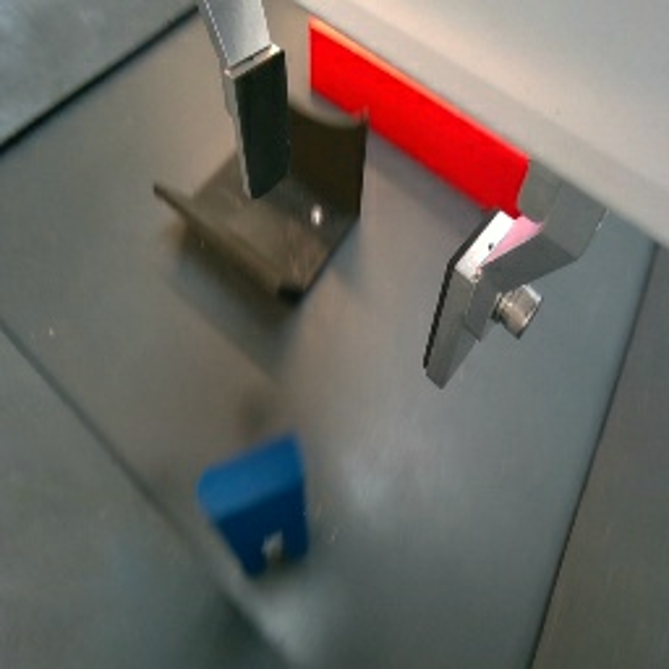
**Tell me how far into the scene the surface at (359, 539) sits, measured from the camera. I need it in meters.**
roughly 0.238 metres

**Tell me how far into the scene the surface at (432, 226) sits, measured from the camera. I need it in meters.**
roughly 0.338 metres

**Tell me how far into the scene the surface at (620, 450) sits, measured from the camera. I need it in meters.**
roughly 0.244 metres

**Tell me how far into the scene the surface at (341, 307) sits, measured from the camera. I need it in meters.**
roughly 0.304 metres

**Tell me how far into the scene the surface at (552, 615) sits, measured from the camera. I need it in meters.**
roughly 0.214 metres

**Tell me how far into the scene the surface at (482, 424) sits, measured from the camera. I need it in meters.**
roughly 0.268 metres

